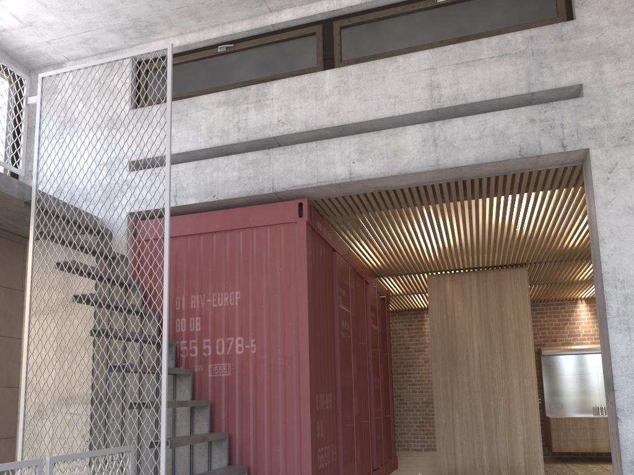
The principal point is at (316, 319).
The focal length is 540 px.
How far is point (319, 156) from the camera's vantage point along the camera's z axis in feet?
16.5

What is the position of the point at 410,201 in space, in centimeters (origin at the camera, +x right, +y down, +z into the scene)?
(94, -118, 547)

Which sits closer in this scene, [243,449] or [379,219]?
[243,449]

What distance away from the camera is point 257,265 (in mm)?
5201

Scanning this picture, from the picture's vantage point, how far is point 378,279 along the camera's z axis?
921 cm

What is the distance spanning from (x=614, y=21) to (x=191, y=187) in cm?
396

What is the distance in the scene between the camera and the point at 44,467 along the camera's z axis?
5454mm

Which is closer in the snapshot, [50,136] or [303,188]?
[303,188]

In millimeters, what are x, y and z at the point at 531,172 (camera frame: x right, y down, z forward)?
(1944, -1327, 4919)

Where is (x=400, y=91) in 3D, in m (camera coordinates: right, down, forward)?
(0.76, -2.05, 4.89)

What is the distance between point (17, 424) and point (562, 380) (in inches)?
382

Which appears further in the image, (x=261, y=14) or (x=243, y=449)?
(x=261, y=14)

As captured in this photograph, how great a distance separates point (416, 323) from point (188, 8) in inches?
337

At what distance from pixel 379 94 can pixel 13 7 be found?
3641 millimetres

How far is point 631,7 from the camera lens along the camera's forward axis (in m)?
4.40

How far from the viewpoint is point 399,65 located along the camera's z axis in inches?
194

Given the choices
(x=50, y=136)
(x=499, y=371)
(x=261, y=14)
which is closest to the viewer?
(x=261, y=14)

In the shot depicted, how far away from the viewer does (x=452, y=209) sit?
643 cm

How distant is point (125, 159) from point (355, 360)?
3460 millimetres

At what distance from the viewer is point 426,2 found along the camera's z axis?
16.4 feet

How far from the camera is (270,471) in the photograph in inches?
193

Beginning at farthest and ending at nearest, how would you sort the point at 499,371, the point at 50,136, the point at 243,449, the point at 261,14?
the point at 499,371 → the point at 50,136 → the point at 261,14 → the point at 243,449

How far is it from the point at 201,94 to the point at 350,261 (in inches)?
102
